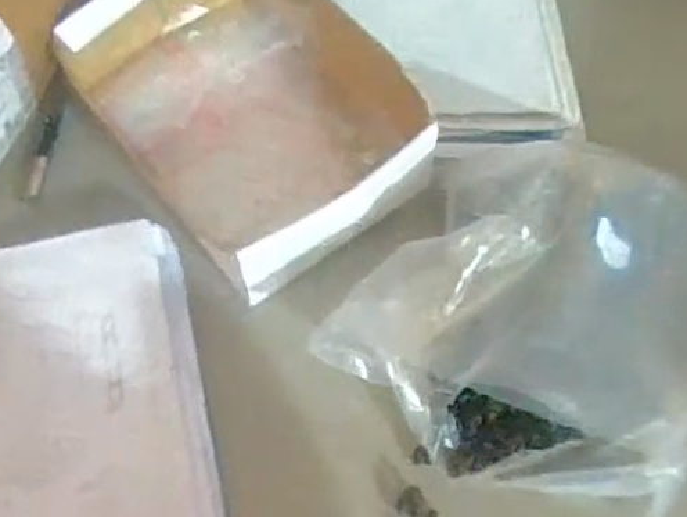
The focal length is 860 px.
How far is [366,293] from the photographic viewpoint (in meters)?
0.494

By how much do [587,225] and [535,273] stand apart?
0.146ft

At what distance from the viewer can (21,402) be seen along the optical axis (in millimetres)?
490

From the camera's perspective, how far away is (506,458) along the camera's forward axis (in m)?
0.486

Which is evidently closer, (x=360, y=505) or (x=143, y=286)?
(x=360, y=505)

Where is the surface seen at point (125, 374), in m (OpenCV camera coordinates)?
(-0.131, 0.070, 0.507)

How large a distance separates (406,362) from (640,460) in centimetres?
13.8

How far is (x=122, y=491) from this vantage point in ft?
1.533

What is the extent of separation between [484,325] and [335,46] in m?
0.222

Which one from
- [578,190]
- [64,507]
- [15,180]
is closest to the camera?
[64,507]

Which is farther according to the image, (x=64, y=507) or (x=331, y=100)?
(x=331, y=100)

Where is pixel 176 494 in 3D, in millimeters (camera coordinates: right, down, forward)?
(-93, 132, 469)

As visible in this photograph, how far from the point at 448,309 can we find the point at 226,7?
274mm

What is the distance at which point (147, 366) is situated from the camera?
511 millimetres

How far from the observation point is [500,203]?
50.5 cm

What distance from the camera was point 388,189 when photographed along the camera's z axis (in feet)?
1.736

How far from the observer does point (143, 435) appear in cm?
48.4

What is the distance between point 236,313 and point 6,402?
5.86 inches

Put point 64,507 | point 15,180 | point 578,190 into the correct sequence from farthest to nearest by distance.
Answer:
point 15,180, point 578,190, point 64,507

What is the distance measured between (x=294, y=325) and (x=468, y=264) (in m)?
0.121

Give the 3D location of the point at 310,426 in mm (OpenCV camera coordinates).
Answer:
(-19, 101, 511)

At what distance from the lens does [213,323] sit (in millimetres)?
535

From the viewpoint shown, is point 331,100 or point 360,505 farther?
point 331,100
